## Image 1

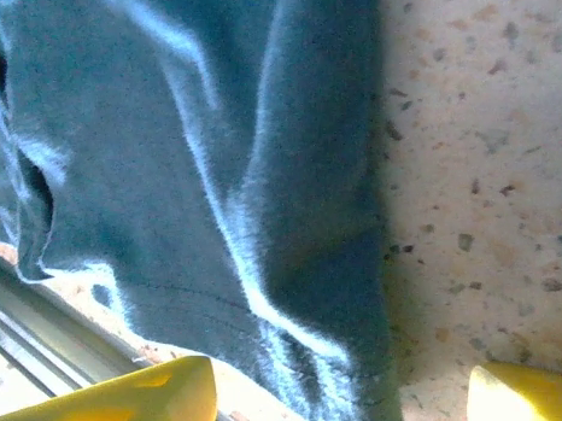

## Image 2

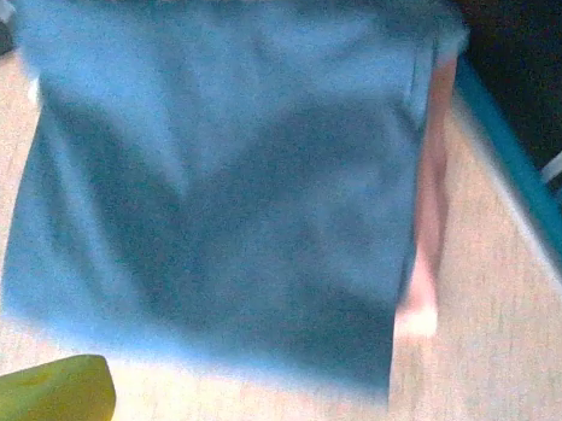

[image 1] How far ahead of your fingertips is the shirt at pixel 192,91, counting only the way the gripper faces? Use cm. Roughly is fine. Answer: 3 centimeters
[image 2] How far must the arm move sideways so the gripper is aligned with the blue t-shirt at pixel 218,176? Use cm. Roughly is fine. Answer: left by 7 centimeters
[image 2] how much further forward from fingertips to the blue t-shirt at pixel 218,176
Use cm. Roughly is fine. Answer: 18 centimeters
